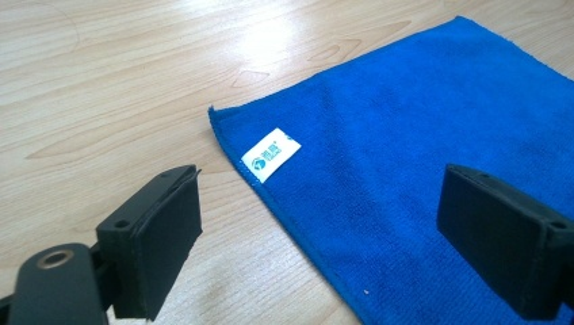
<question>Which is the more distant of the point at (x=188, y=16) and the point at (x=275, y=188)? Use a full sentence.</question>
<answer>Checking the point at (x=188, y=16) against the point at (x=275, y=188), the farther from the camera turns out to be the point at (x=188, y=16).</answer>
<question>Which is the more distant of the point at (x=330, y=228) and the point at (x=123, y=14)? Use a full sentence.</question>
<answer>Checking the point at (x=330, y=228) against the point at (x=123, y=14), the farther from the camera turns out to be the point at (x=123, y=14).</answer>
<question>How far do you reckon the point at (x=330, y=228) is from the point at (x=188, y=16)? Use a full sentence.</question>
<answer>The distance of the point at (x=330, y=228) from the point at (x=188, y=16) is about 22 cm.</answer>
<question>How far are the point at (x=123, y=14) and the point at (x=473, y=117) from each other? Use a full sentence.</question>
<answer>The direct distance between the point at (x=123, y=14) and the point at (x=473, y=117) works out to 29 cm.</answer>
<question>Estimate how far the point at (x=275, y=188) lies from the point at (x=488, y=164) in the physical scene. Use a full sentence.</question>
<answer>The estimated distance from the point at (x=275, y=188) to the point at (x=488, y=164) is 15 cm.</answer>
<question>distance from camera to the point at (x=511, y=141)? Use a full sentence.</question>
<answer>The range from the camera to the point at (x=511, y=141) is 21 cm.</answer>
